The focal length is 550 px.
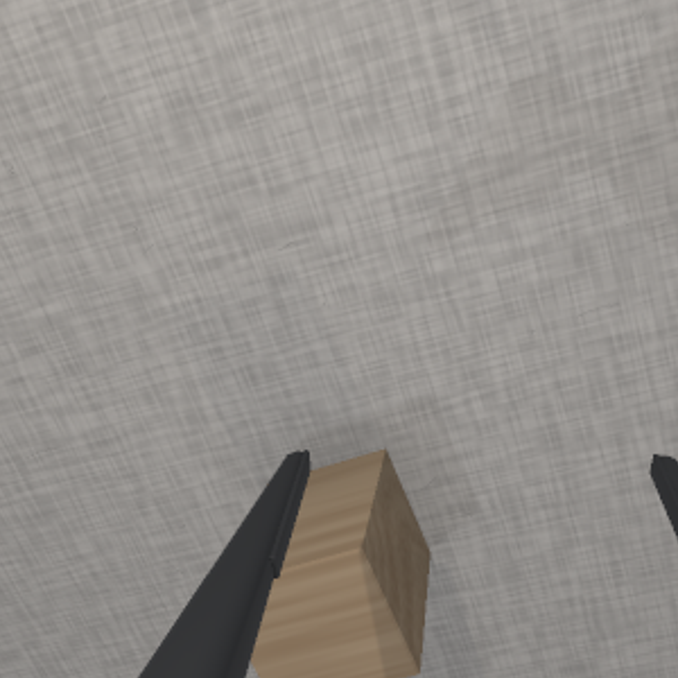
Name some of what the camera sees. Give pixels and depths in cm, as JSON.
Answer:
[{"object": "cube", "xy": [346, 588], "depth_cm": 20.8}]

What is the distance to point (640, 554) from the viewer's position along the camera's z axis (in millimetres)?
245

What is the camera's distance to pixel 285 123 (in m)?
0.202

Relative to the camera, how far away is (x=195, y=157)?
21.6 centimetres

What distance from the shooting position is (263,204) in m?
0.218

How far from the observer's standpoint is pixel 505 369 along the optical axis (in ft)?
0.731

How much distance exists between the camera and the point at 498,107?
181 millimetres

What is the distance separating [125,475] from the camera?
0.285m

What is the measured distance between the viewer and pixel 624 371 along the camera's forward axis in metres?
0.211
